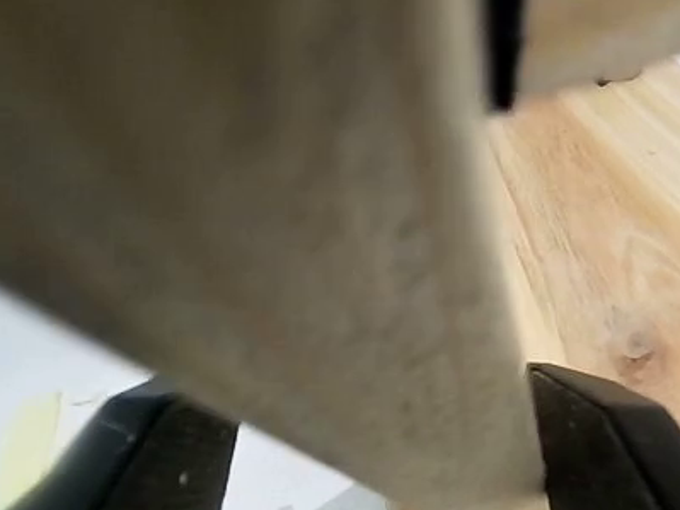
What's the distance from my viewpoint to the surface at (144, 411)? No need to be exact.
3 inches.
i need the depth for the surface at (662, 343)
a: 5 inches
b: 3 inches
c: 2 inches
d: 9 inches
a: 5 inches
For this image, determine the depth of the surface at (582, 285).
a: 2 inches
b: 3 inches
c: 1 inch
d: 6 inches
d: 6 inches
Can you tell me whether the surface at (522, 442) or the surface at (474, 121) is closer to the camera?
a: the surface at (522, 442)
b: the surface at (474, 121)
b: the surface at (474, 121)
dist the surface at (144, 411) to the surface at (582, 285)?
a: 4 inches
b: 5 inches
c: 1 inch
d: 2 inches
b: 5 inches
What distance is there between the surface at (357, 178) and the surface at (522, 442)? No need to be exact.
2 inches.
